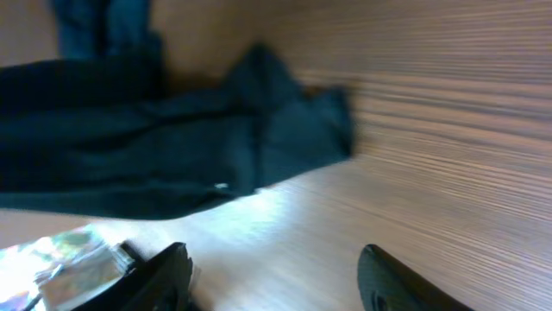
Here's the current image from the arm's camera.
Is the target, the navy cloth at [114, 152], left or right of where the fingers are?
Answer:
Left
Tell me the distance from the camera to the navy cloth at [114, 152]. Use m.
Answer:
0.264 m
